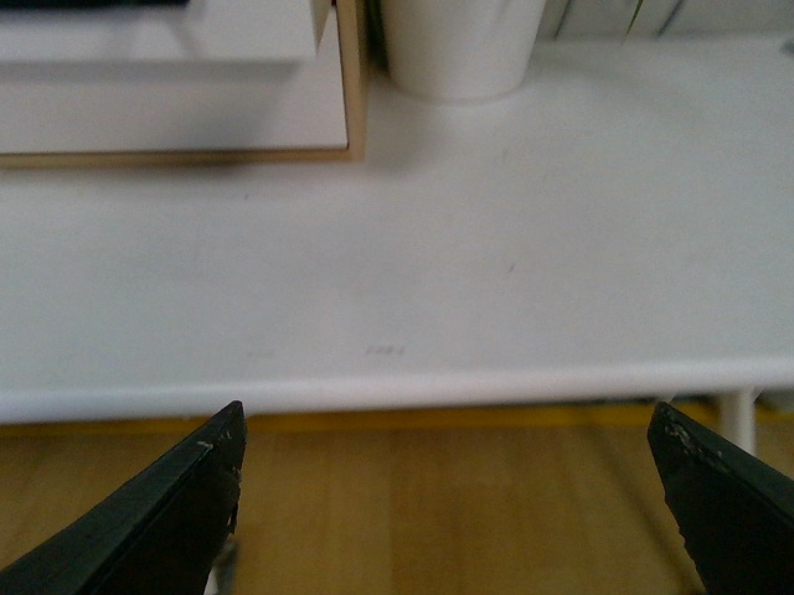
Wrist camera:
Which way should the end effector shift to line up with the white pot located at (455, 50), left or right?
Right, no doubt.

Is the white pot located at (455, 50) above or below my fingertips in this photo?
In the photo, the white pot located at (455, 50) is above the fingertips.

